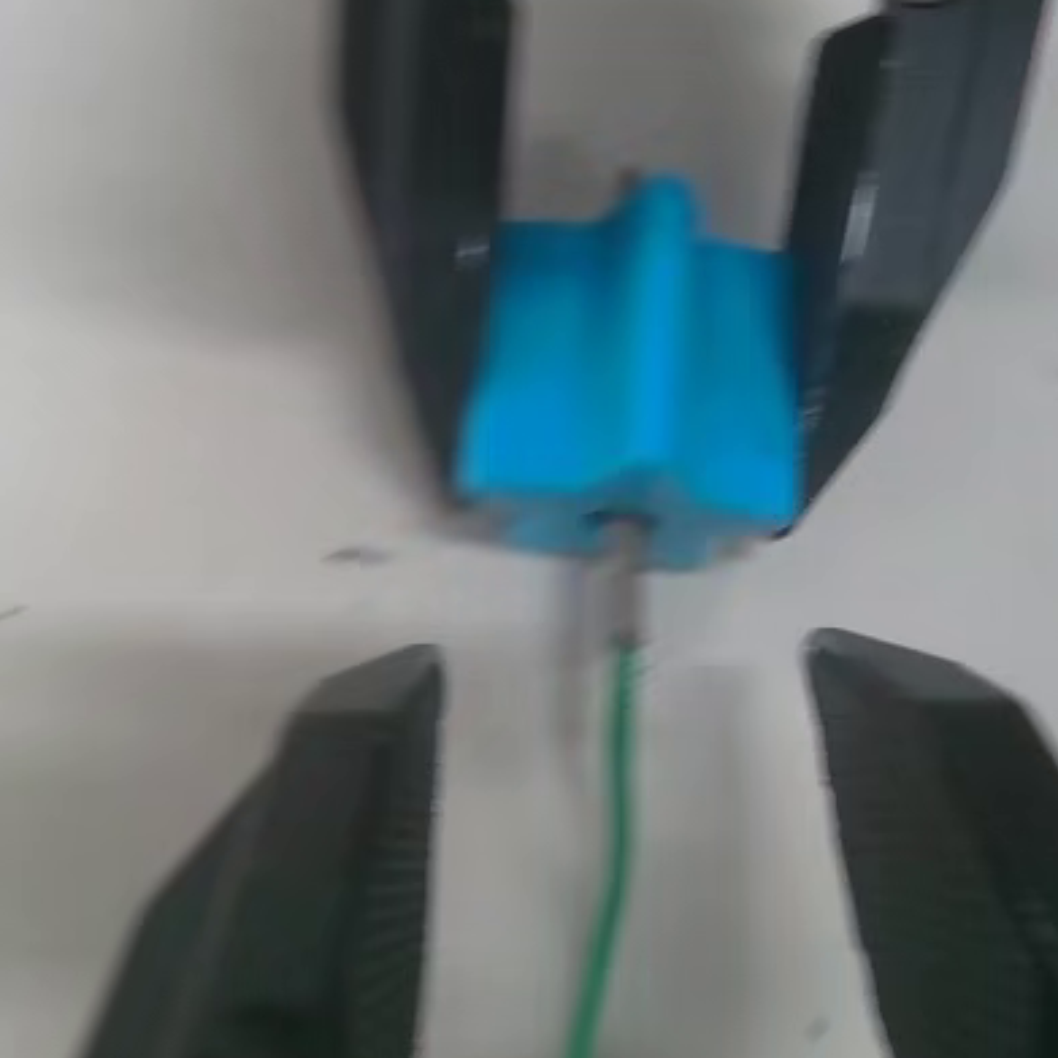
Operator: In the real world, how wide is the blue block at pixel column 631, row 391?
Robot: ~2.9 cm
